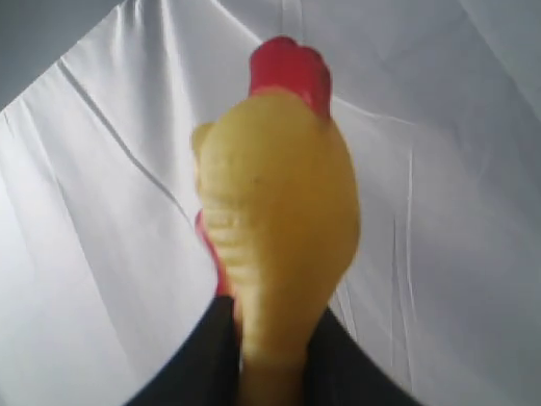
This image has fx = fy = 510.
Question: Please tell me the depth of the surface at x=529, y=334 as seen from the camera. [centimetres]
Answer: 42.4 centimetres.

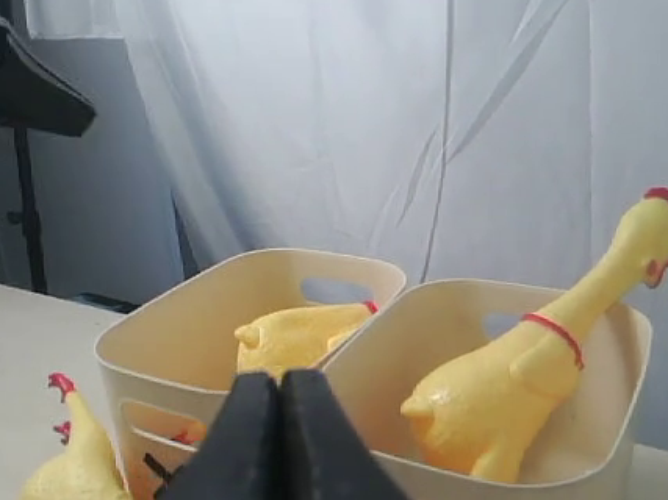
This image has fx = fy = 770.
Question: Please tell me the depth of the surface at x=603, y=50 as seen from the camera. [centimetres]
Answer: 70.2 centimetres.

